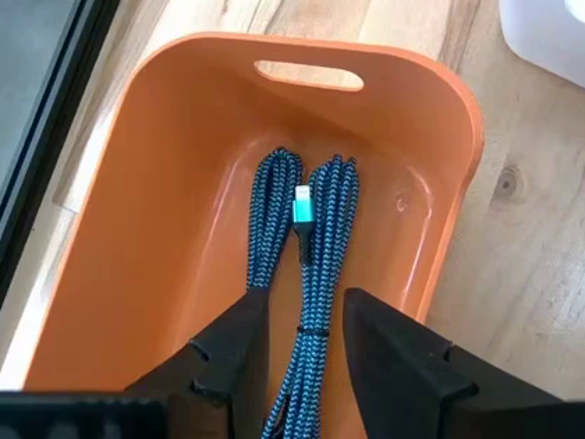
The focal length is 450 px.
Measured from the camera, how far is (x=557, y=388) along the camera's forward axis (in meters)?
0.185

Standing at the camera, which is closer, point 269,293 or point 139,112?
point 139,112

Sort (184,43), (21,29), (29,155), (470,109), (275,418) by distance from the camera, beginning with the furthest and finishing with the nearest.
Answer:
1. (21,29)
2. (29,155)
3. (275,418)
4. (184,43)
5. (470,109)

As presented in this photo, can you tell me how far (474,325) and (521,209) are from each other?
5.4 cm

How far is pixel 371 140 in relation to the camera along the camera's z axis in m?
0.215

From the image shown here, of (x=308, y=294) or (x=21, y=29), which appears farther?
(x=21, y=29)

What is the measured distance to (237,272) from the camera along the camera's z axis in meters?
0.239

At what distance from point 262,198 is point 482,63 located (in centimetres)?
12.3

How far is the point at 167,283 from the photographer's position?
23.8 cm

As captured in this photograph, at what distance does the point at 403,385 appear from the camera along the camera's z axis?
7.0 centimetres

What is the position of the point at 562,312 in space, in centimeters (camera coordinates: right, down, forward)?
(10.9, 3.8, 19.0)

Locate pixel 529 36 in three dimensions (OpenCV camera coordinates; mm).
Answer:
(101, -78, 199)

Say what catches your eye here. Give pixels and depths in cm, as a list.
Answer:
- orange bin (172,194): 22.5 cm

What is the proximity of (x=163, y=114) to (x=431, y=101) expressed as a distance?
11.6cm

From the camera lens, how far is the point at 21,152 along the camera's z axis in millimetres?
300

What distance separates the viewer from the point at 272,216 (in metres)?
0.228

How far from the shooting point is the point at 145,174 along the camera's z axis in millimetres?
209

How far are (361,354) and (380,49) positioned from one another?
0.104 metres
